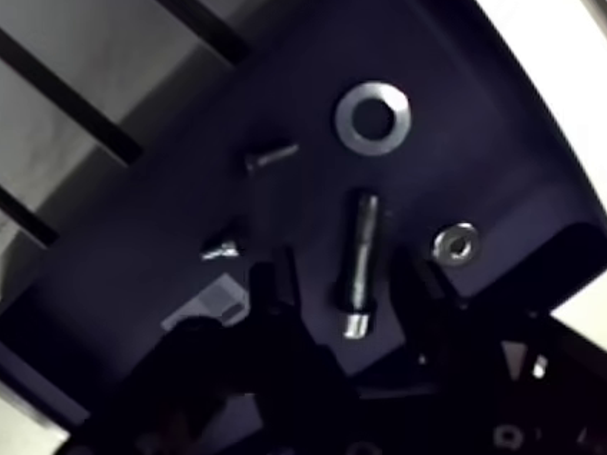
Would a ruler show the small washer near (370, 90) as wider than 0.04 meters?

no

